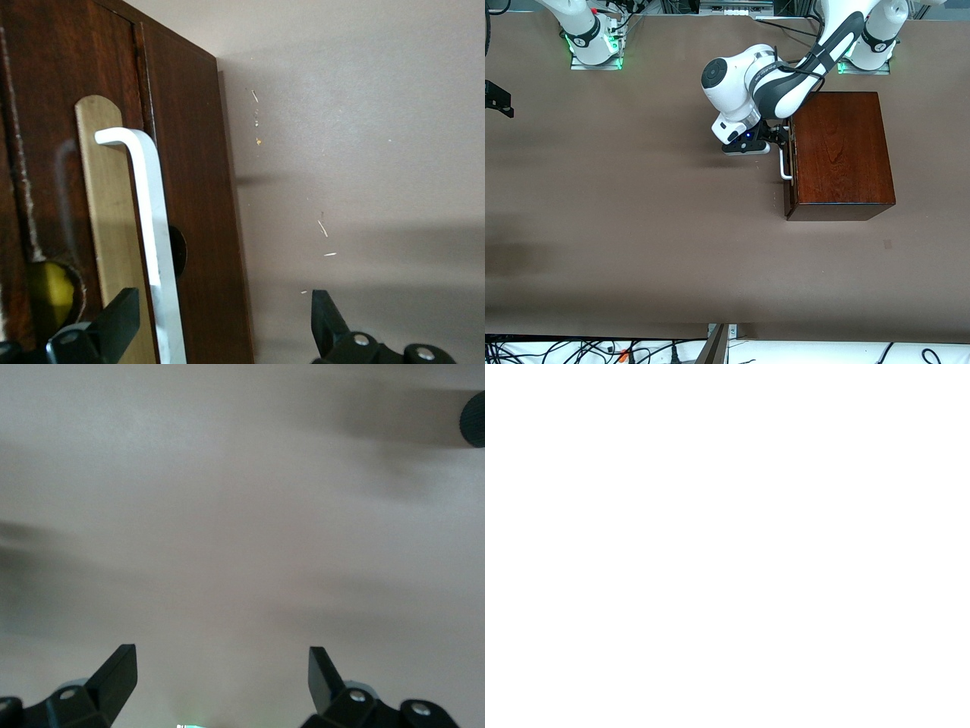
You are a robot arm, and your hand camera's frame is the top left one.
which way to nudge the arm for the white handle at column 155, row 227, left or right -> left
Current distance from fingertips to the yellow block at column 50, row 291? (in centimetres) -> 8.6
